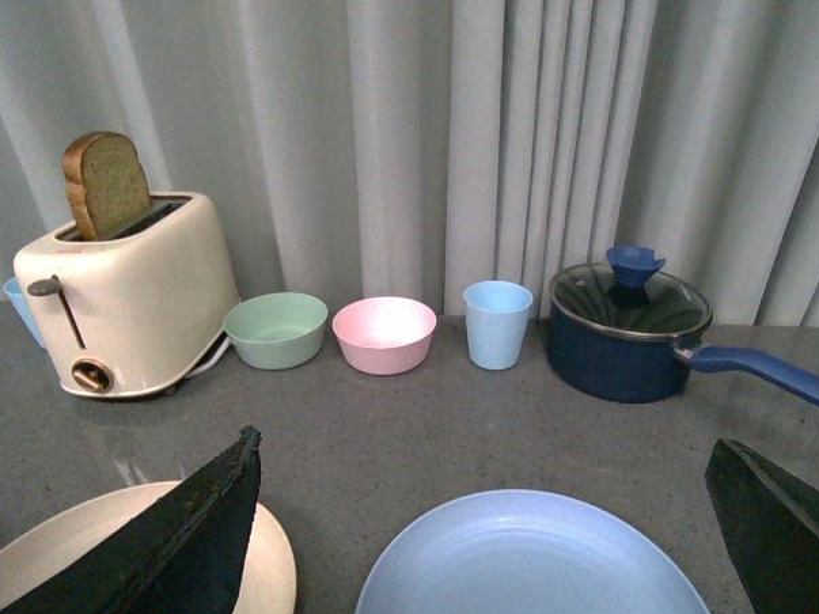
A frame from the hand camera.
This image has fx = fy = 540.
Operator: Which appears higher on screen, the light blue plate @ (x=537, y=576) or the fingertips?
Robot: The fingertips.
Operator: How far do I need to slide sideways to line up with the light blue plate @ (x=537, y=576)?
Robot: Right by 6.3 centimetres.
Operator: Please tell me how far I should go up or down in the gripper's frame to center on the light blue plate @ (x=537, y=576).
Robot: Down by 26.8 centimetres.
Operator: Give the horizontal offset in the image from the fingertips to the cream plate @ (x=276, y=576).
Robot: Left by 11.2 centimetres.
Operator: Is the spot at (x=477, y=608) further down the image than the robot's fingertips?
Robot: Yes.
